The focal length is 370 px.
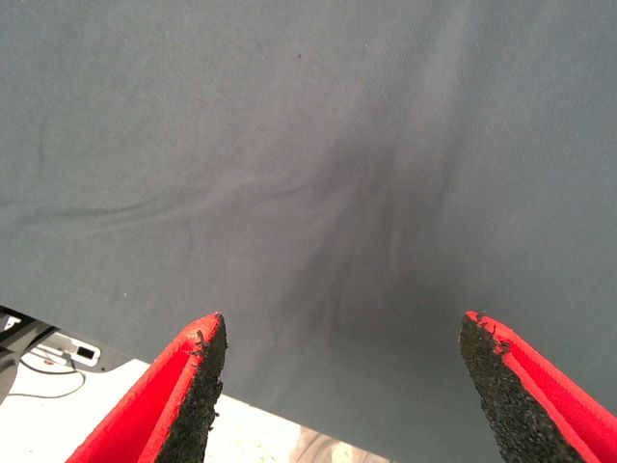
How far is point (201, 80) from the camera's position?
0.17m

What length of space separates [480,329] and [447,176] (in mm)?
116

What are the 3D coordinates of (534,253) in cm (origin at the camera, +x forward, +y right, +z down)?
(20.4, 12.3, 0.8)

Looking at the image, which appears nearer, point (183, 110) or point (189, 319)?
point (183, 110)

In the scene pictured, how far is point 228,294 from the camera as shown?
0.21 m

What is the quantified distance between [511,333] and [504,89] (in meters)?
0.14

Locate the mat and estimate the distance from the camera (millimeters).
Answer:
(308, 144), 180 millimeters

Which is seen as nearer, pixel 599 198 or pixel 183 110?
pixel 183 110

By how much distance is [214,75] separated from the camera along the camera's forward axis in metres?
0.17

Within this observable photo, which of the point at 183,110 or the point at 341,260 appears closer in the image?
the point at 183,110

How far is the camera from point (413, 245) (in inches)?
7.90

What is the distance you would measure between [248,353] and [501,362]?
0.17 metres

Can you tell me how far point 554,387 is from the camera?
7.0 centimetres

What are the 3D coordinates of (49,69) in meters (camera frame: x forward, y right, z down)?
(0.164, -0.117, -0.075)

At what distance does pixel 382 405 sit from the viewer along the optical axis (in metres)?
0.24

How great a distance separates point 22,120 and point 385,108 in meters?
0.17

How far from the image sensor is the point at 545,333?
0.737 feet

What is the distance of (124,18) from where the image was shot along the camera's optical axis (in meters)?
0.16
